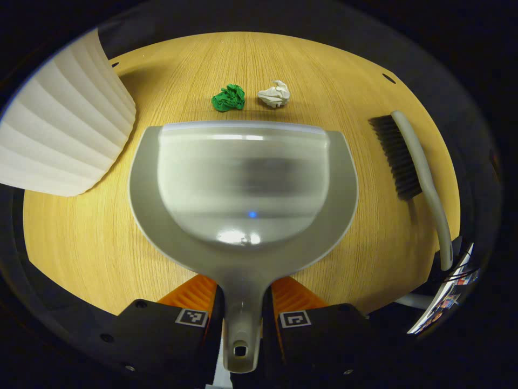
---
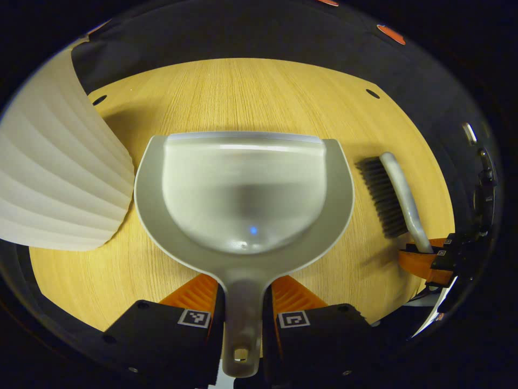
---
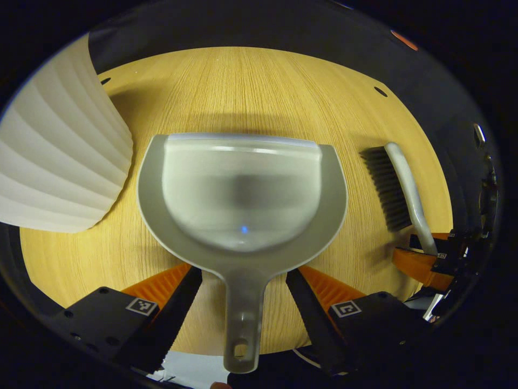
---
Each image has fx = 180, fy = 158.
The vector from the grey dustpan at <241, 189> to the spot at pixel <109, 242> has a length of 15.5 cm.
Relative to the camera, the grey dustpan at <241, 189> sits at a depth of 13.7 cm.
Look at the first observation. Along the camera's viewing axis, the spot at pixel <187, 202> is 14.3 cm out.
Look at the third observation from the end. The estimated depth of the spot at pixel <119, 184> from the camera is 16.2 cm.
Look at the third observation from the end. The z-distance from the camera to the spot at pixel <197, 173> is 14.7 cm.
